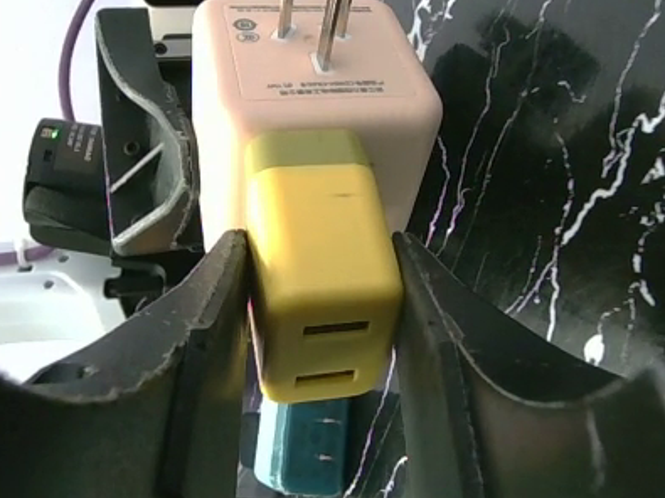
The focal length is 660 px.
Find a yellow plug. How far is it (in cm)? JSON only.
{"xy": [327, 298], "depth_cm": 11.9}
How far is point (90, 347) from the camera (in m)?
0.08
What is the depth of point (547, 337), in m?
0.16
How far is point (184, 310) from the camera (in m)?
0.10
